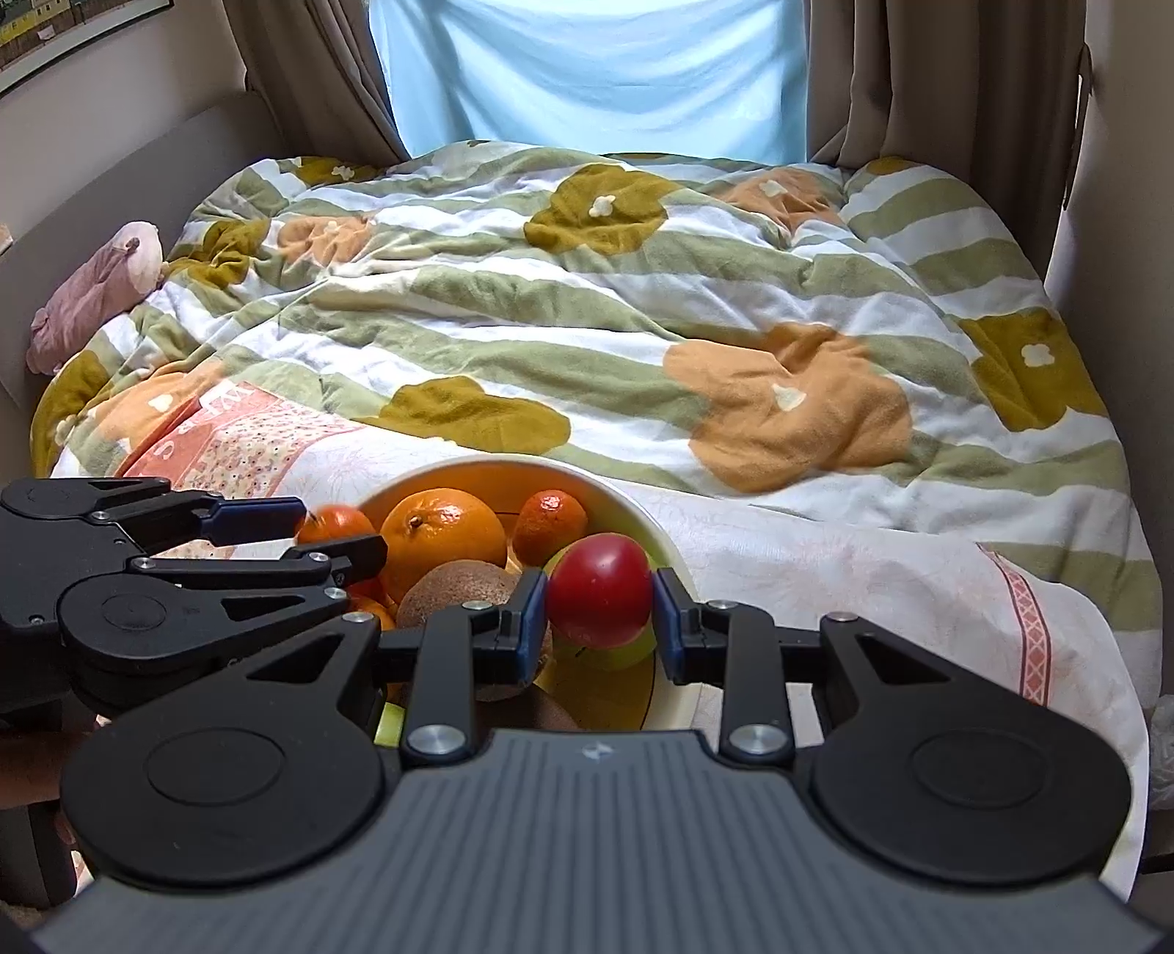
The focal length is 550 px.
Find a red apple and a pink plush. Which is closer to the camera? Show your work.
Red apple: at (601, 584), depth ≈ 13.1 cm
Pink plush: at (140, 266), depth ≈ 79.8 cm
Compare the depths: 13.1 < 79.8
Closer to the camera: red apple
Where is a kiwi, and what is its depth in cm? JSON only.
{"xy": [458, 581], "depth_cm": 18.6}
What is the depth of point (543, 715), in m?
0.178
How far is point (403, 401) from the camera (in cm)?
66.8
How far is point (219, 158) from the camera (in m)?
1.089
